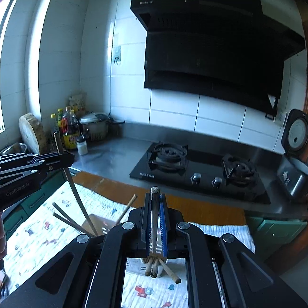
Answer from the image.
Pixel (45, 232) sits 34cm from the camera.
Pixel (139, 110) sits 103cm from the camera.
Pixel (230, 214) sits 48cm from the camera.
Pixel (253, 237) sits 53cm from the camera.
